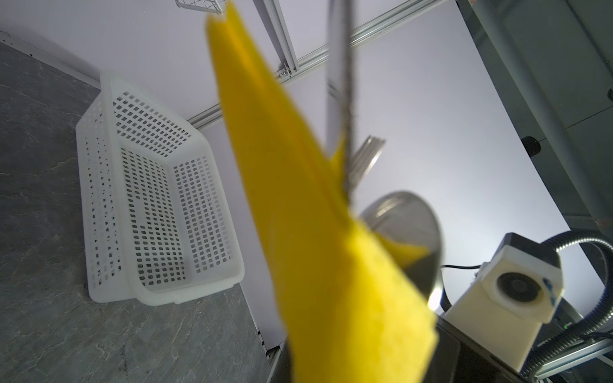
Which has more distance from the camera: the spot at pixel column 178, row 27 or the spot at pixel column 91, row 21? The spot at pixel column 178, row 27
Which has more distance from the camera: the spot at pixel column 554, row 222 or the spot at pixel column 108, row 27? The spot at pixel column 554, row 222
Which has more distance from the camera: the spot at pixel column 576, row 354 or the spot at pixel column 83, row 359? The spot at pixel column 576, row 354
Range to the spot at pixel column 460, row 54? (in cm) 68.0 centimetres
